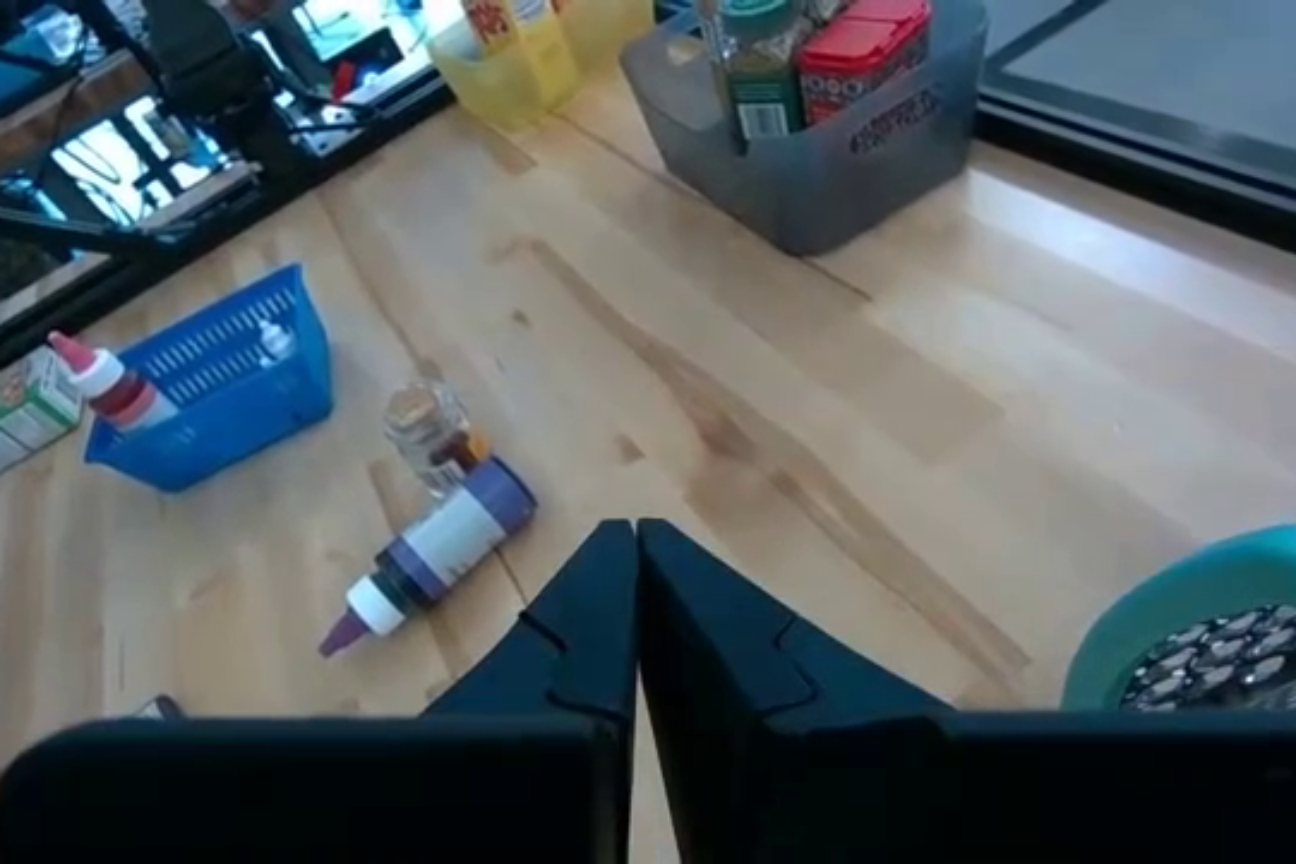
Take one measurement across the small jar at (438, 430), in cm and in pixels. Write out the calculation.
Actual size ≈ 3.7 cm
Edge pixels: (404, 455), (465, 412)
Size in the image = √((465 − 404)² + (455 − 412)²) = 75 px
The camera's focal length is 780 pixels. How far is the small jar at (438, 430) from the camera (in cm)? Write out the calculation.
Depth = focal length × actual size ÷ size in the image = 780 × 3.7 ÷ 75 = 38.5 cm
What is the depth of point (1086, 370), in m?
0.33
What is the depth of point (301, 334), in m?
0.48
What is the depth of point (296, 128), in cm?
74.0
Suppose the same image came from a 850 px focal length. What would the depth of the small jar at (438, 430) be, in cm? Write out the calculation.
Depth = focal length × actual size ÷ size in the image = 850 × 3.7 ÷ 75 = 41.9 cm
